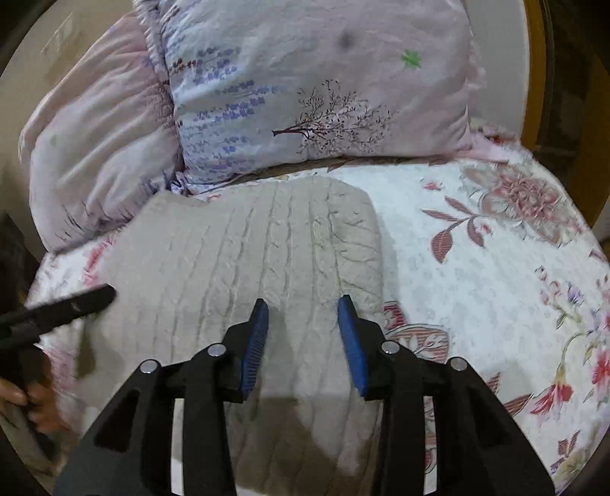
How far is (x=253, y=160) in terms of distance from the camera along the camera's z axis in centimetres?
26.9

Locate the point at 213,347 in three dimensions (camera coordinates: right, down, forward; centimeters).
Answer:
(-3.3, 3.6, 7.6)

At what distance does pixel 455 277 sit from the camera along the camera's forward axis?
5.88 inches

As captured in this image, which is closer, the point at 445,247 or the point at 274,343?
the point at 274,343

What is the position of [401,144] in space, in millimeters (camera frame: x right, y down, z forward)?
(113, -122, 236)

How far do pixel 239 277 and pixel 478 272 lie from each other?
176mm

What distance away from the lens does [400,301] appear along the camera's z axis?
0.148m

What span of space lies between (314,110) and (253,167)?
105 millimetres

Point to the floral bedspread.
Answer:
(475, 268)

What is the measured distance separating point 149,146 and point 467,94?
43.4 centimetres

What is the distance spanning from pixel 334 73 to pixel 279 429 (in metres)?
0.280

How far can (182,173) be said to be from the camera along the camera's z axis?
302 mm

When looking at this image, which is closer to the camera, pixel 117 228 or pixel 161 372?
pixel 161 372

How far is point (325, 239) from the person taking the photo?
0.481 ft

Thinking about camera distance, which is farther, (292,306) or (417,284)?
(417,284)

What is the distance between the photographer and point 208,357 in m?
0.071

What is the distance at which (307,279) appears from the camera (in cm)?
12.9

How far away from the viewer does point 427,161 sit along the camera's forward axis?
0.822 ft
